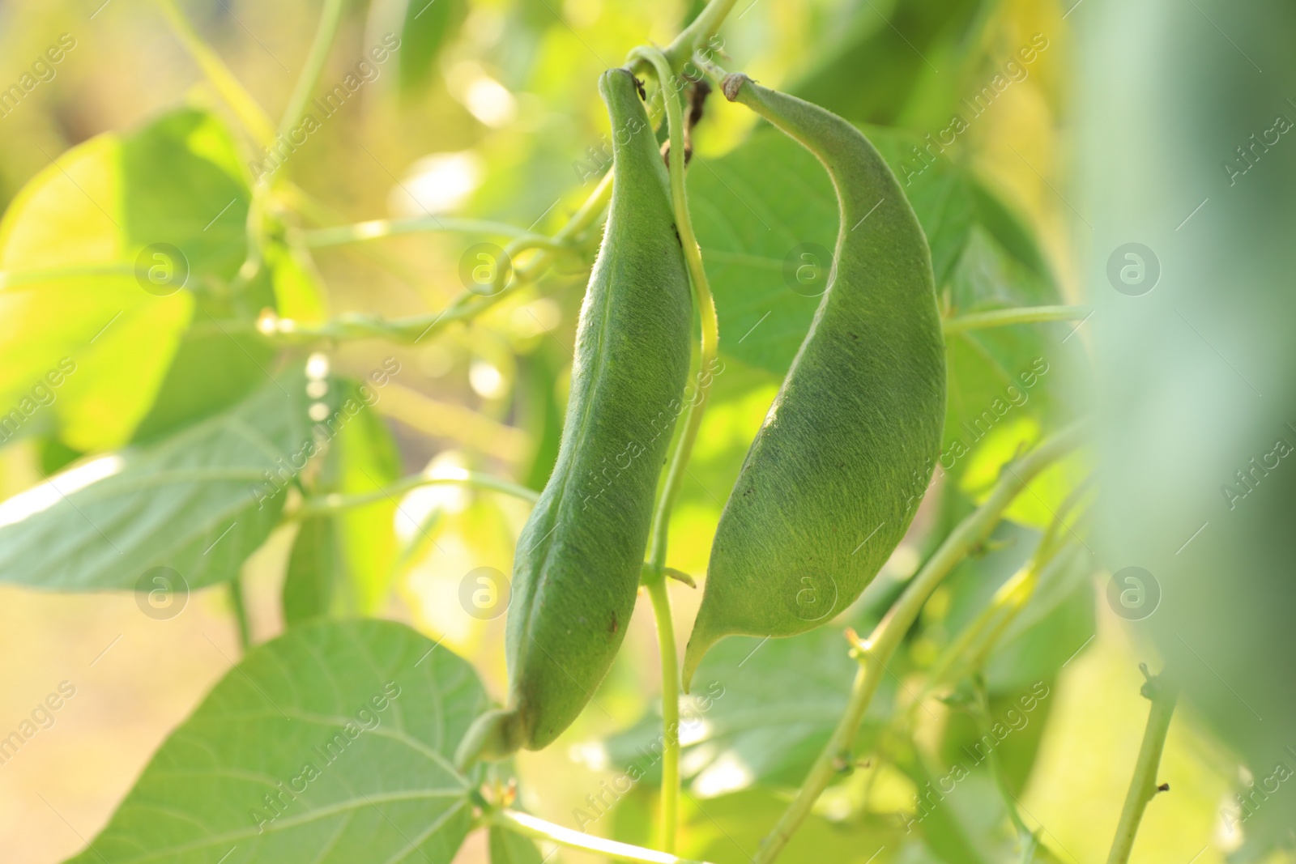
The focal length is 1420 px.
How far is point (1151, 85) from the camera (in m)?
0.171
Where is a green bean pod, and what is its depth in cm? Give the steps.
Location: (599, 453)
Edges: (537, 747), (630, 74)
Apparent size = sqrt((630 - 537)**2 + (747 - 74)**2) = 679 px
Real size ~ 10.8 cm
Distance = focal length * real size / apparent size = 1420 * 10.8 / 679 = 22.6 cm
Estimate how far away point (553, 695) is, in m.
0.212
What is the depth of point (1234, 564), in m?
0.159
